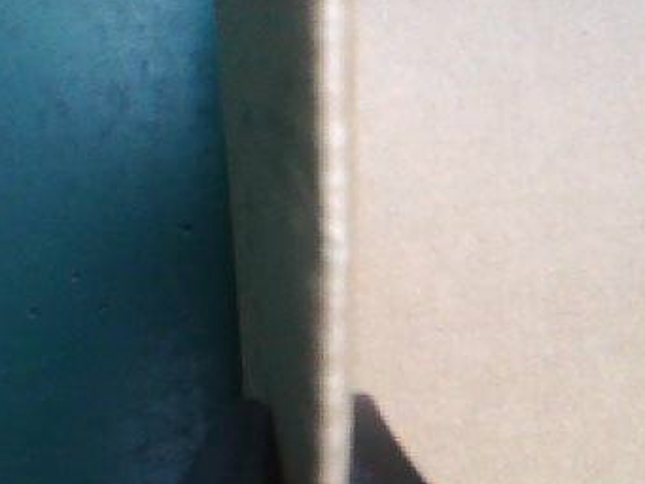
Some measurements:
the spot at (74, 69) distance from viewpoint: 233mm.
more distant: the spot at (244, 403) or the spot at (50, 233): The spot at (50, 233).
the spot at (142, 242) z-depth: 241mm.
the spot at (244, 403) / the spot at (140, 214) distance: 135mm.
